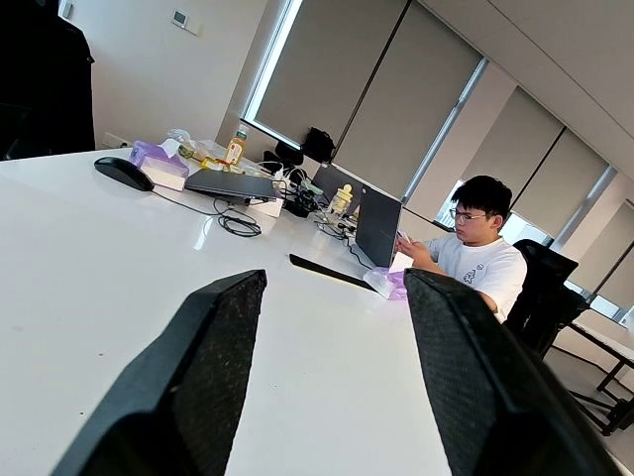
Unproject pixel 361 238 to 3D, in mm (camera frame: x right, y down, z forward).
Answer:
(125, -72, 1123)

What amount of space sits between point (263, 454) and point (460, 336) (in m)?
0.23

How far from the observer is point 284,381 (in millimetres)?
314

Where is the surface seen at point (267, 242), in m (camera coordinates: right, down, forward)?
(-0.137, -0.035, 0.685)

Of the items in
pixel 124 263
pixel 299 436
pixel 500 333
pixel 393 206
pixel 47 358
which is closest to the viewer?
pixel 500 333

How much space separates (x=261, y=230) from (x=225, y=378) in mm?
687

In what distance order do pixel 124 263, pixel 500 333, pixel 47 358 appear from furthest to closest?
pixel 124 263
pixel 47 358
pixel 500 333

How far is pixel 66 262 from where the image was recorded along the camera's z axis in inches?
12.27

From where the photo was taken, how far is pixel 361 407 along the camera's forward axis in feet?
1.11

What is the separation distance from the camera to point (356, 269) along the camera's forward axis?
850mm

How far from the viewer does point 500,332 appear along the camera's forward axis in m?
0.06

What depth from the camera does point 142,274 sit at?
35.7 cm

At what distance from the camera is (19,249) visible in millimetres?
293

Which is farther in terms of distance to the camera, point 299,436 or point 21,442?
point 299,436

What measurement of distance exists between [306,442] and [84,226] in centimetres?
37.4

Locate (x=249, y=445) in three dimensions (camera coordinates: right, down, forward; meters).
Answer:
(-0.061, 0.145, 0.232)

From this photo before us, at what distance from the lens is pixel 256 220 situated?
0.79 metres

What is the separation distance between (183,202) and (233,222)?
10.8 centimetres

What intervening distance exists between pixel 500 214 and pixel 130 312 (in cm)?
131.1

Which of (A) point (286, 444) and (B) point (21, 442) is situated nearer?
(B) point (21, 442)

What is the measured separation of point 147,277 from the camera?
355mm

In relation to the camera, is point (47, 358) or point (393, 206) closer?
point (47, 358)

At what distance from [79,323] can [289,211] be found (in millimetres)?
899
